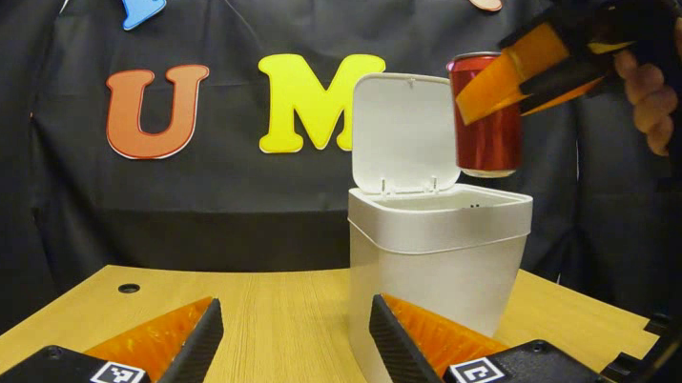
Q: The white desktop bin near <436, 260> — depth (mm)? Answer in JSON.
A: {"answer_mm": 259}
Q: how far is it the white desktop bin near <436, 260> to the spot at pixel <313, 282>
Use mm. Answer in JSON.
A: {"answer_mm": 455}
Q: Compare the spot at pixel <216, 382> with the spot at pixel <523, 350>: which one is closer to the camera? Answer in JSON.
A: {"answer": "spot at pixel <523, 350>"}
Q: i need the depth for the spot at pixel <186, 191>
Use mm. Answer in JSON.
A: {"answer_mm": 651}
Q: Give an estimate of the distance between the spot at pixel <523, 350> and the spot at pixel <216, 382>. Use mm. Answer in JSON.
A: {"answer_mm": 368}
